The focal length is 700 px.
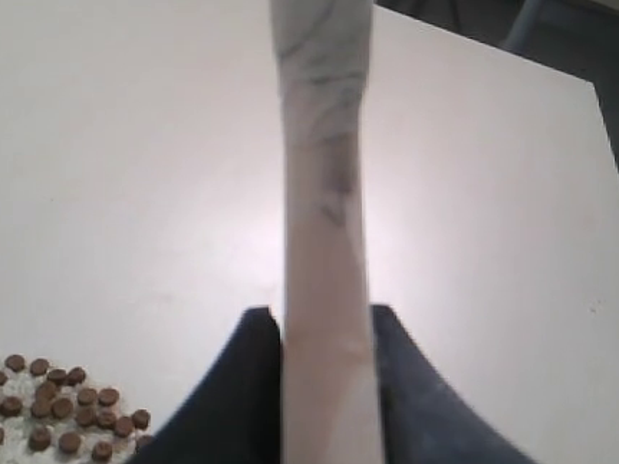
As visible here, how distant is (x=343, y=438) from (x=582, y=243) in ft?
1.538

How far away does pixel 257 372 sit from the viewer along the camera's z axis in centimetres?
9.4

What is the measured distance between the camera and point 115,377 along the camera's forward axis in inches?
11.88

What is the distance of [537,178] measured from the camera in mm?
571

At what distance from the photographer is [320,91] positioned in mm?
102

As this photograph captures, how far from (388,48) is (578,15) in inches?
49.81

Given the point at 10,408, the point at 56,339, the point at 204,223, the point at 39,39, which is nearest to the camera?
the point at 10,408

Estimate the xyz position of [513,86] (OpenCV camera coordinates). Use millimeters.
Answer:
(213, -152, 730)

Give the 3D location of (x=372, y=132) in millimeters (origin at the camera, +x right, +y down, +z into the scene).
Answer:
(50, -78, 550)

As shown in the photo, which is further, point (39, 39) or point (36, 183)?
point (39, 39)

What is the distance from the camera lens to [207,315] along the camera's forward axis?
345mm

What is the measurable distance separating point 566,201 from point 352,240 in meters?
0.500

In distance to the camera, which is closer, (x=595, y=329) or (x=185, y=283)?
(x=185, y=283)

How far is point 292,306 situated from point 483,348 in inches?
12.45

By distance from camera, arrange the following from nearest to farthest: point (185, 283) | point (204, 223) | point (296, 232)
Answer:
point (296, 232), point (185, 283), point (204, 223)

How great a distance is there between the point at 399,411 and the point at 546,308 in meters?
0.373

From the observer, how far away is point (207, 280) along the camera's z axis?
1.194 feet

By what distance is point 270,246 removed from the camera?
401 mm

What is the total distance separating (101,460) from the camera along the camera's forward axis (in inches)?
10.64

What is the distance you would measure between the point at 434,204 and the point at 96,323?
0.837 ft

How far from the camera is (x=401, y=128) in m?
0.572

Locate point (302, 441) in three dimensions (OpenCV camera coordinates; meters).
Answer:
(-0.001, 0.023, 0.082)

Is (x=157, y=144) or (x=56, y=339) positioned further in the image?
(x=157, y=144)
